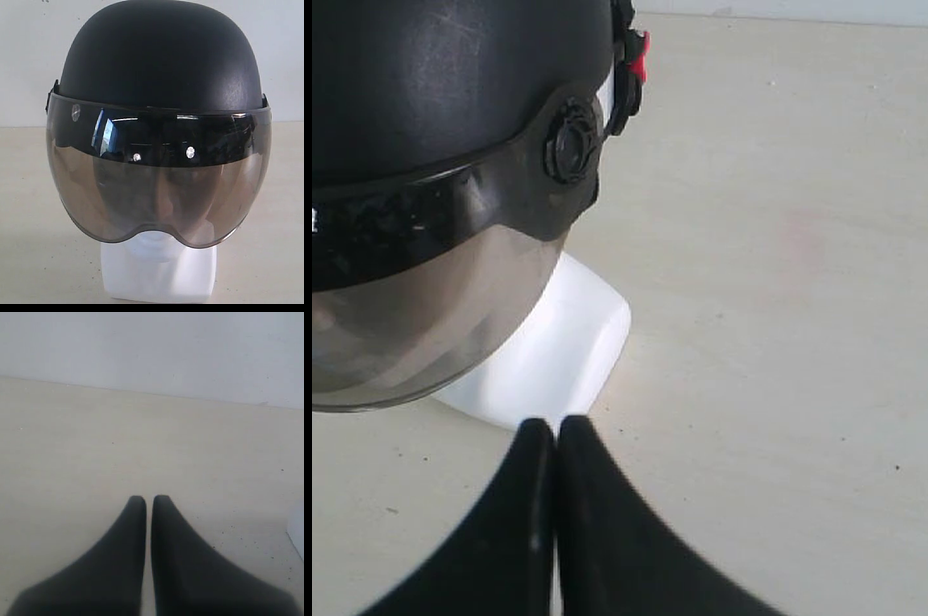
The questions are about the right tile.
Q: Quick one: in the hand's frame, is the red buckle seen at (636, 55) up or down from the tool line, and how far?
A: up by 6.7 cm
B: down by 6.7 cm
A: A: up by 6.7 cm
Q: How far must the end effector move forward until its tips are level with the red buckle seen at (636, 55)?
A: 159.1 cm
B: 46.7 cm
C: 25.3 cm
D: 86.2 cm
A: C: 25.3 cm
